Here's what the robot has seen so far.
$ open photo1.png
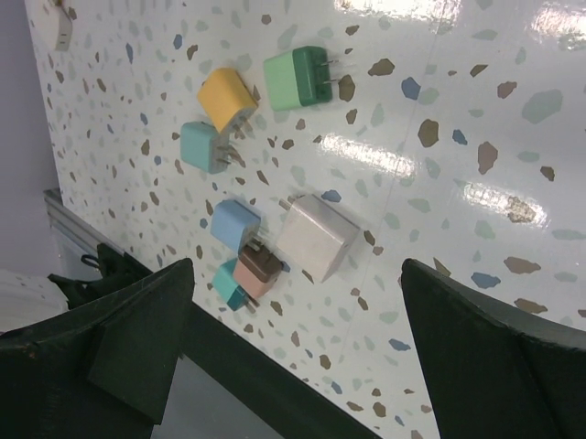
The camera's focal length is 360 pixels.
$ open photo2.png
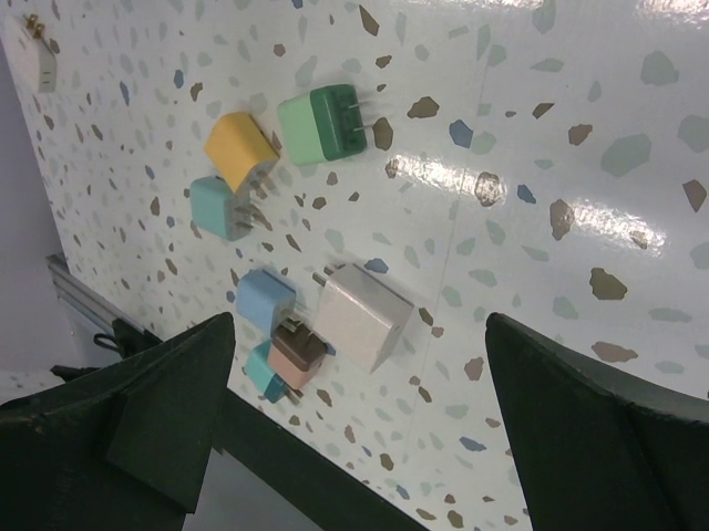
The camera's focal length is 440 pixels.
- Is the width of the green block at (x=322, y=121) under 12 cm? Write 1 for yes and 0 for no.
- 1
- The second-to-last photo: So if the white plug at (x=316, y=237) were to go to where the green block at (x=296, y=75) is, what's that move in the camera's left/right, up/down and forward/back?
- left by 1.6 cm, up by 12.0 cm, back by 3.7 cm
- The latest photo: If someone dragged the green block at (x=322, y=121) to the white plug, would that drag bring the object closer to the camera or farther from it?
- farther
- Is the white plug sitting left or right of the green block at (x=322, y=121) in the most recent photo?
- left
